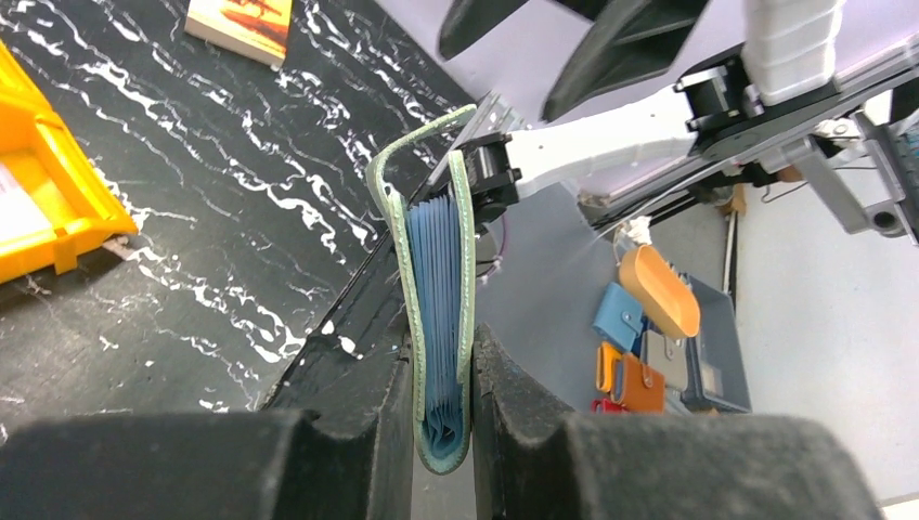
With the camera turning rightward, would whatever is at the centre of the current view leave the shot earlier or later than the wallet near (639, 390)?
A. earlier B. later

A

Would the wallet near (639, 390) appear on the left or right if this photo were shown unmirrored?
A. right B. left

A

